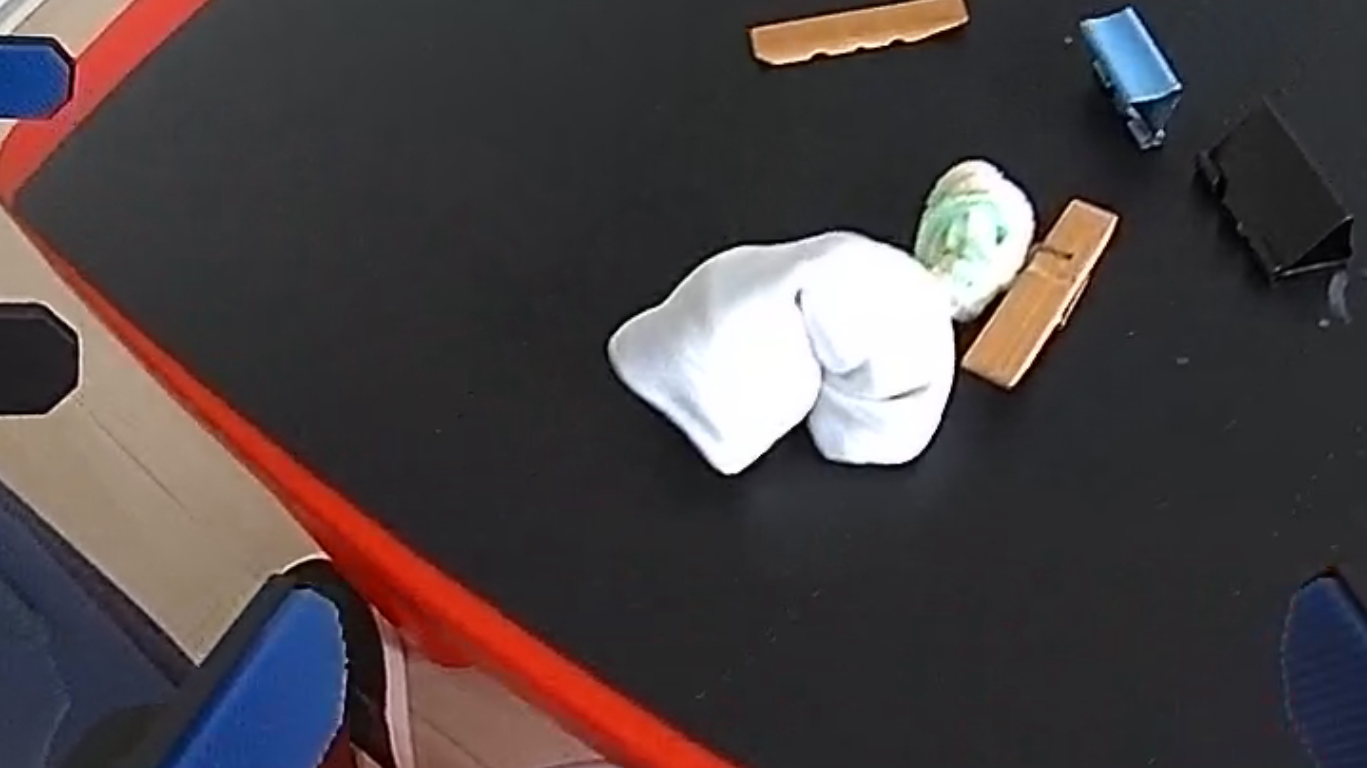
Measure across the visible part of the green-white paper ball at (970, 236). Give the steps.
Actual span ≈ 2.8 cm
Edges: (928, 194), (1014, 280)
Span in the image = √((1014 − 928)² + (280 − 194)²) = 122 px
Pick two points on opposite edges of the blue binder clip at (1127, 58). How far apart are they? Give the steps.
Actual span ≈ 3.6 cm
Edges: (1103, 13), (1168, 136)
Span in the image = √((1168 − 1103)² + (136 − 13)²) = 139 px
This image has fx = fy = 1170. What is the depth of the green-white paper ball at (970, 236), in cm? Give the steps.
Distance from the camera = focal length × actual span / span in the image = 1170 × 2.8 / 122 = 26.9 cm
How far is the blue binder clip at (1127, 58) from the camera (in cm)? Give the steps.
Distance from the camera = focal length × actual span / span in the image = 1170 × 3.6 / 139 = 30.3 cm
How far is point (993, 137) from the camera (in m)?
0.297
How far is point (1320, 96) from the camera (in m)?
0.292
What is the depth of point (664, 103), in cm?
32.0
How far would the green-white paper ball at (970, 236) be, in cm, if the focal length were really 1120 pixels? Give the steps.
Distance from the camera = focal length × actual span / span in the image = 1120 × 2.8 / 122 = 25.7 cm
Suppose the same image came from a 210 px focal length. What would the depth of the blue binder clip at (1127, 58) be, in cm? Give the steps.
Distance from the camera = focal length × actual span / span in the image = 210 × 3.6 / 139 = 5.4 cm
